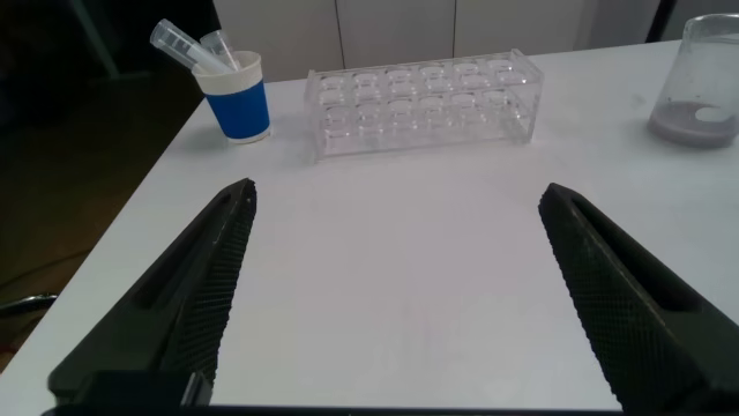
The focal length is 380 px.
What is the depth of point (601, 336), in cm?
8.7
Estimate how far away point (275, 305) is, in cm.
27.8
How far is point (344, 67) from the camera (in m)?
1.400
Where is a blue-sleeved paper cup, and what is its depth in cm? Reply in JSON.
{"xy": [234, 90], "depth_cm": 41.6}
